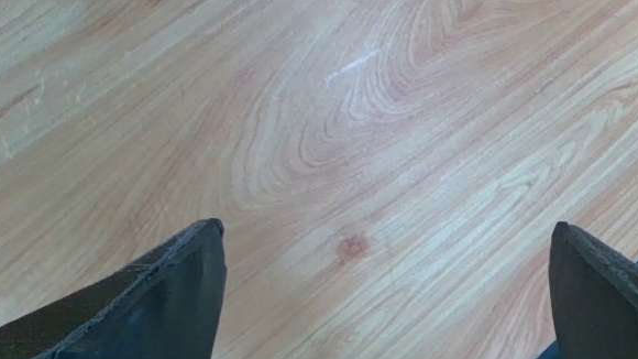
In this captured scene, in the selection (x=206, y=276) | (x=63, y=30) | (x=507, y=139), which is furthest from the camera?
(x=507, y=139)

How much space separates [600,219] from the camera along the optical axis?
37.8 cm

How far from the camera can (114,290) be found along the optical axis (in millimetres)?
107

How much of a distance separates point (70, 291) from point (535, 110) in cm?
23.3

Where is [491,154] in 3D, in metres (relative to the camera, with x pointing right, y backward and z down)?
(0.087, -0.354, -0.013)

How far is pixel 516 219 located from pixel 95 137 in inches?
8.11

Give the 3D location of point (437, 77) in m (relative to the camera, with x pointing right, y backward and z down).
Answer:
(0.058, -0.341, -0.049)

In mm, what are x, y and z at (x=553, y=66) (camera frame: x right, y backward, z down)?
(122, -360, -59)

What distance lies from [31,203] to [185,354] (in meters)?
0.19

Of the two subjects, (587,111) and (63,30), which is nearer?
(63,30)

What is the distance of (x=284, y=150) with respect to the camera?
1.058ft

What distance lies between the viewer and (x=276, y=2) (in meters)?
0.32

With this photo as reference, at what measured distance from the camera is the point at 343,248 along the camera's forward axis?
33.6cm

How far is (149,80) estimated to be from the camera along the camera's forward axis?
30.3 cm

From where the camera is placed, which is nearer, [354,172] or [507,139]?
[354,172]

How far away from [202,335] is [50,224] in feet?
0.60

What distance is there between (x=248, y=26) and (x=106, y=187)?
0.09 meters

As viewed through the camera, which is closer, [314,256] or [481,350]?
[314,256]

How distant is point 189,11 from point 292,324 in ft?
0.48

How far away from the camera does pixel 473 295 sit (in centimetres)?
35.9

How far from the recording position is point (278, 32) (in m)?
0.32

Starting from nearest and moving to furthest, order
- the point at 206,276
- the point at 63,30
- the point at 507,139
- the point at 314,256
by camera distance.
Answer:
the point at 206,276
the point at 63,30
the point at 314,256
the point at 507,139

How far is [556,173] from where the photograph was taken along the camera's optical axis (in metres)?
0.37
